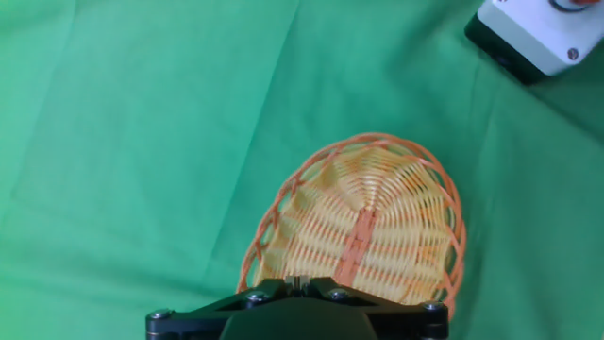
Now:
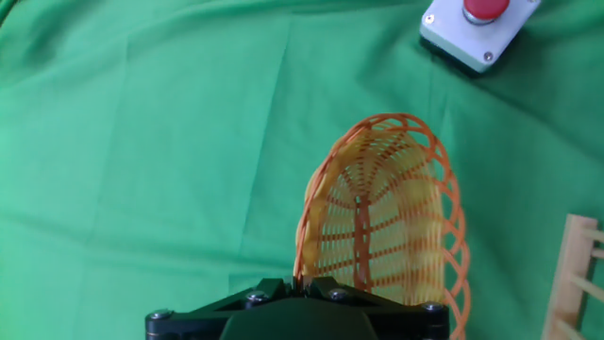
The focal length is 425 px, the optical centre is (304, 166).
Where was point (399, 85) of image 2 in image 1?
[436, 83]
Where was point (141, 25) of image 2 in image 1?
out of view
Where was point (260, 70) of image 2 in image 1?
[257, 43]
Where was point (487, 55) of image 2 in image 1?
[572, 52]
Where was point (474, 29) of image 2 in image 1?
[559, 17]
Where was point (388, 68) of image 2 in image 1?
[423, 60]
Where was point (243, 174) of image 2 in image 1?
[221, 177]
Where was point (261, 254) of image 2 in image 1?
[236, 286]
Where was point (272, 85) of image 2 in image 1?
[270, 65]
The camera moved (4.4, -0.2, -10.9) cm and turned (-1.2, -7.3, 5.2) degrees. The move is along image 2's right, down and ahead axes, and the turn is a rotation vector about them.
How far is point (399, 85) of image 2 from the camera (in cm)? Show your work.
Match in image 1: (436, 83)
Lens distortion: small
Without the rotation = (436, 83) rotated by (1.2, 7.3, -5.2) degrees = (490, 55)
Shift in x = 490 - 399 = 91 px
Pixels from centre = 490 - 304 = 186 px
Depth = (focal length × move right - pixels from centre × move ahead) / shift = (425 × 4.4 - 186 × (-10.9)) / 91 = (1870 - (-2027.4)) / 91 = 3897.4 / 91 = 42.8 cm
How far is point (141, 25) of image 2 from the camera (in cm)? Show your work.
Match in image 1: out of view, so can't triangulate
Depth by eye ≈ 49.2 cm
